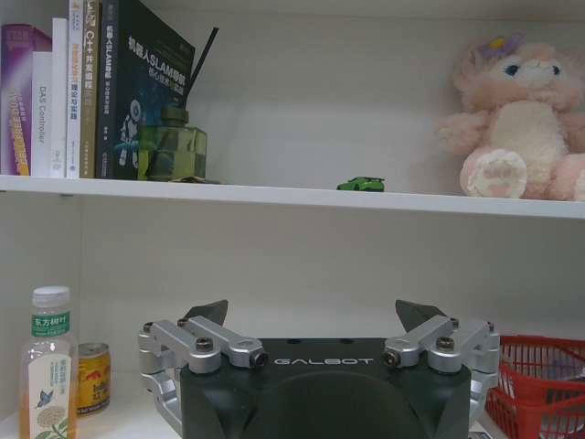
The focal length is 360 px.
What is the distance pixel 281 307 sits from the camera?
656mm

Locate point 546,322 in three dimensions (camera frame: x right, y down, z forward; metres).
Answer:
(0.449, 0.172, 0.635)

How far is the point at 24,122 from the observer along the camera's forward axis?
47.8cm

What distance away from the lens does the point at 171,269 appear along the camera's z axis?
0.66 m

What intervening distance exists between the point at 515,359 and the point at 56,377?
70.7 cm

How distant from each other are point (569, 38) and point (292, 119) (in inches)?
19.39

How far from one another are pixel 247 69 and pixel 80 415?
608mm

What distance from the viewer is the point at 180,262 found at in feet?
2.17

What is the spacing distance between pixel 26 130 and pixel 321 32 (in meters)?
0.48

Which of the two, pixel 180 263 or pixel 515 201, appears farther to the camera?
pixel 180 263

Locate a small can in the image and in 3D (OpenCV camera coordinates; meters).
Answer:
(92, 378), at (-0.294, 0.226, 0.530)

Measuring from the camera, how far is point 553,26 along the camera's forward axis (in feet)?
2.01

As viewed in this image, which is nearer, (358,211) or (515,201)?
(515,201)

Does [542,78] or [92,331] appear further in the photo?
[92,331]

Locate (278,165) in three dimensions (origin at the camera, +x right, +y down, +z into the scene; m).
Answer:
(-0.026, -0.105, 0.643)

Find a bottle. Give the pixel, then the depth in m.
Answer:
(48, 367), 0.440 m

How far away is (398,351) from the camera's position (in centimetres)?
12.8

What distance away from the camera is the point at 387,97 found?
63.1cm

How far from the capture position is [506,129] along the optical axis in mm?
508
